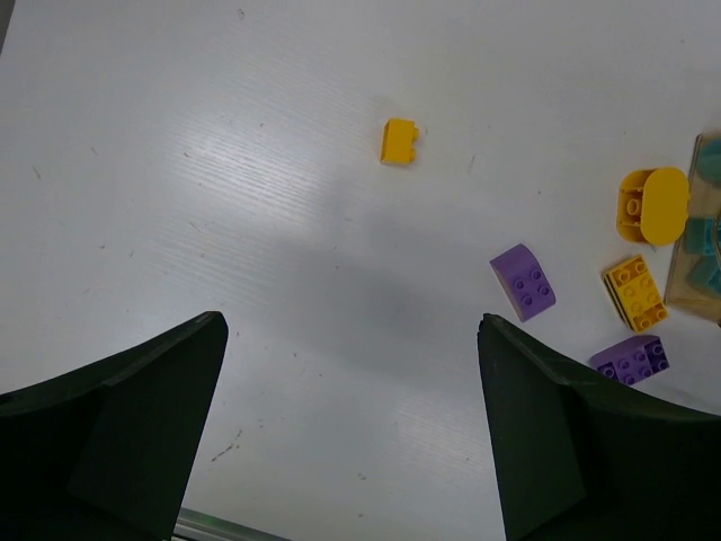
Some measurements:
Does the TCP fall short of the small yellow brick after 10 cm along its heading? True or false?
true
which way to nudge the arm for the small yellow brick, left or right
right
